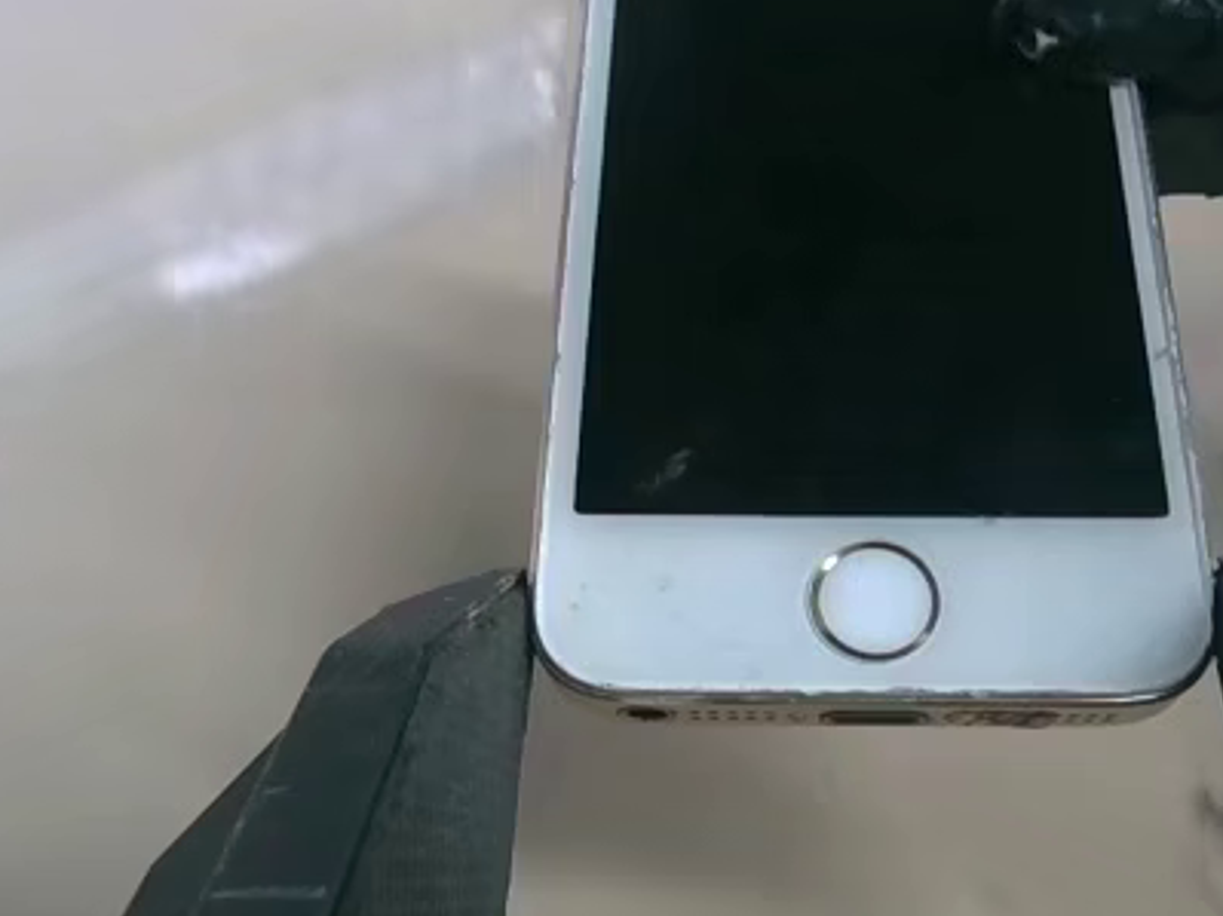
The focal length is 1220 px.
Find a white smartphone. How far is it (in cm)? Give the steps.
Pixel: (868, 451)
Opposite edges: (565, 274), (1163, 274)
Apparent span = 1163 - 565 = 598 px
Real span ≈ 5.6 cm
Depth = focal length × real span / apparent span = 1220 × 5.6 / 598 = 11.4 cm
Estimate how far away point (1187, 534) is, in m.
0.103
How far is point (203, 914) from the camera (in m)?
0.061
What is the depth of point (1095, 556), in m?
0.103
